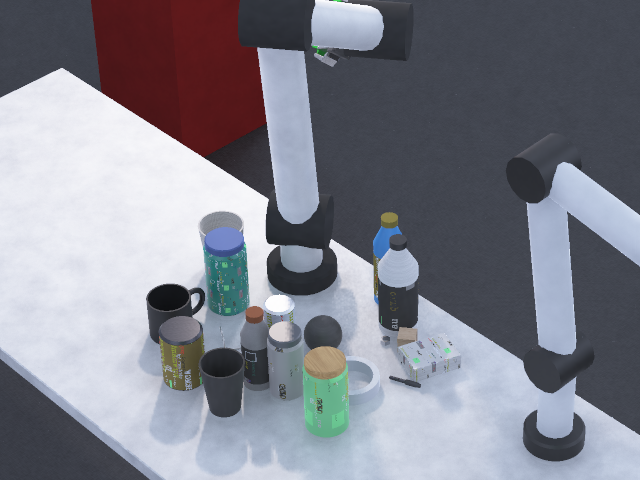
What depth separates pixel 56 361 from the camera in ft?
11.07

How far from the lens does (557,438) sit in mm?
3142

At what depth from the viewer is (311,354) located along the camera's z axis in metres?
3.15

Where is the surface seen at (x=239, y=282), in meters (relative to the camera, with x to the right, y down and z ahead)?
(-0.141, 0.074, 3.415)

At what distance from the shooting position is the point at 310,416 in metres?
3.19

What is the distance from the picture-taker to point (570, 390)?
121.55 inches

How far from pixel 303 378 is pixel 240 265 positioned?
31.9 cm

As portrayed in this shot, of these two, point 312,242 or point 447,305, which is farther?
point 447,305

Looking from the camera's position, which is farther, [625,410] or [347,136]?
[347,136]

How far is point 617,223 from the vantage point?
9.194 feet

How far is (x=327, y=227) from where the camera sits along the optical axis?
344.6 centimetres

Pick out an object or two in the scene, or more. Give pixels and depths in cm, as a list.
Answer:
- jar (226, 271): 338.9 cm

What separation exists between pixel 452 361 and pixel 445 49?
8.398 ft

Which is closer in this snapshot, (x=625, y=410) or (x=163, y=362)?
(x=163, y=362)

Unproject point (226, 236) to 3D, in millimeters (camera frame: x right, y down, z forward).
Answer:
(-163, -6, 3396)

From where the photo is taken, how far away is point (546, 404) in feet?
10.19

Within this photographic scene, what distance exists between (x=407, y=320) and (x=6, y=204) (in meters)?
0.86

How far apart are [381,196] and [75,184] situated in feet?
5.08
